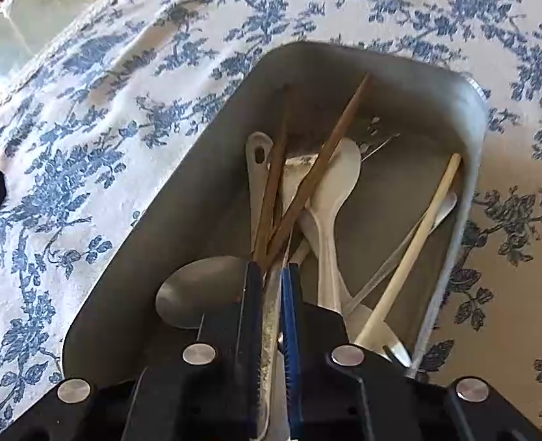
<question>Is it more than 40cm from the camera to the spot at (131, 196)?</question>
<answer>no</answer>
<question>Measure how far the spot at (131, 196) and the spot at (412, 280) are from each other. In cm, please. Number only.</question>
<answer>17.3</answer>
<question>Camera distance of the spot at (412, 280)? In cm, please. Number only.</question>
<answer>18.4</answer>
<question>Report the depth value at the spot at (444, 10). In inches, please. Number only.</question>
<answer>11.4</answer>
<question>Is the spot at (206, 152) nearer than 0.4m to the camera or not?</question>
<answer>yes</answer>
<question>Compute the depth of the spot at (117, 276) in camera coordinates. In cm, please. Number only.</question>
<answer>15.9</answer>
